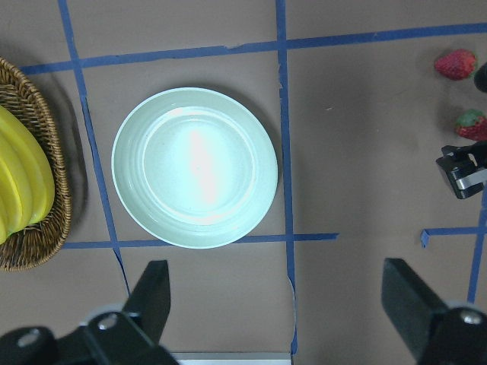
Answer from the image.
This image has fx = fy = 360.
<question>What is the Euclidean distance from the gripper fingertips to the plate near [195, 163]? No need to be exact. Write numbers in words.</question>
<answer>Two hundred ninety millimetres</answer>
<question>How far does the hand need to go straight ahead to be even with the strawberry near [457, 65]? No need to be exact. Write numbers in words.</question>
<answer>Two hundred thirty-three millimetres</answer>
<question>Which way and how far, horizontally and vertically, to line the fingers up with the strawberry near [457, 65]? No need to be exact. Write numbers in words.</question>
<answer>Right one hundred ninety-four millimetres, then up one hundred thirteen millimetres</answer>
